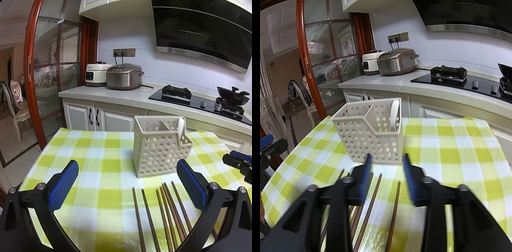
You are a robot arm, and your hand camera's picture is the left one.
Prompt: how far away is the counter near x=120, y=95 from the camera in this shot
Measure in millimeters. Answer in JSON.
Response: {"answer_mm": 766}

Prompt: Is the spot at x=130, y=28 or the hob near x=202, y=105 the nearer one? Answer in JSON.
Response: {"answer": "hob near x=202, y=105"}

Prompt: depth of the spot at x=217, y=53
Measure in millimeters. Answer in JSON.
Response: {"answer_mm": 633}

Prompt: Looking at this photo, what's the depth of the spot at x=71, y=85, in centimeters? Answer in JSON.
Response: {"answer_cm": 124.0}

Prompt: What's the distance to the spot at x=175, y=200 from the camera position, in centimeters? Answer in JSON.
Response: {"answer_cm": 23.2}

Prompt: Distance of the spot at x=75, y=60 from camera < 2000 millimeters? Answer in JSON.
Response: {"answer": true}

